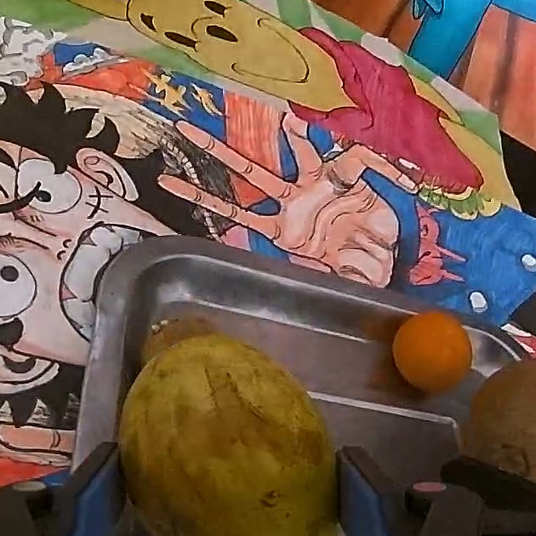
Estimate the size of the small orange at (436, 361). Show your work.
Real span ≈ 3.2 cm
Endpoints: (414, 316), (450, 387)
Span in pixels = √((450 - 414)² + (387 - 316)²) = 80 px
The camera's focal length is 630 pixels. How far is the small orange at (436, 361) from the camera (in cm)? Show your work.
Distance from the camera = focal length · real span / span in pixels = 630 · 3.2 / 80 = 25.2 cm
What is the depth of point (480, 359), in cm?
27.1
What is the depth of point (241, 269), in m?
0.242
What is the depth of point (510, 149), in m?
0.792
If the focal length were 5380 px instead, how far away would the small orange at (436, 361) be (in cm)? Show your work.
Distance from the camera = focal length · real span / span in pixels = 5380 · 3.2 / 80 = 215.2 cm
